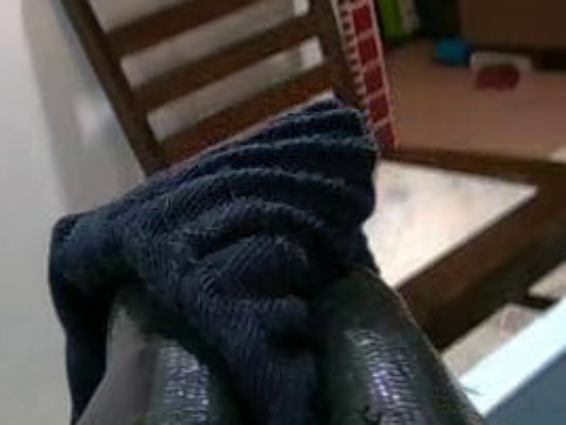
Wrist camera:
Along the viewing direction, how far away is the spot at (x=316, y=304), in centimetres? 8.0
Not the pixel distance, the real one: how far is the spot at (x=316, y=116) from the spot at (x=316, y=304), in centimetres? 2.5
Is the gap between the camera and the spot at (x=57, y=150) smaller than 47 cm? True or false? False
